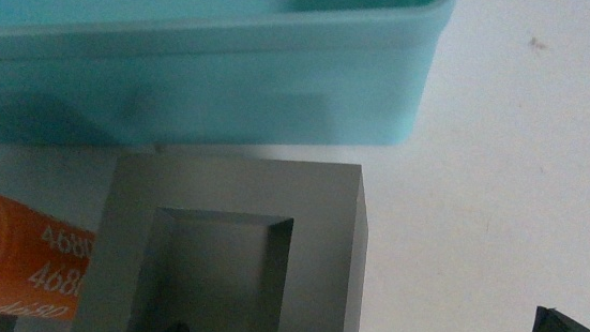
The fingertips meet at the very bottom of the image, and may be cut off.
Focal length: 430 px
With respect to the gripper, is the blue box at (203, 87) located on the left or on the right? The answer is left.
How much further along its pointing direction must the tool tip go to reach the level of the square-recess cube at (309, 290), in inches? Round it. About 1 in, forward only.
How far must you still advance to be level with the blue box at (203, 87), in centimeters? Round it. 11 cm.
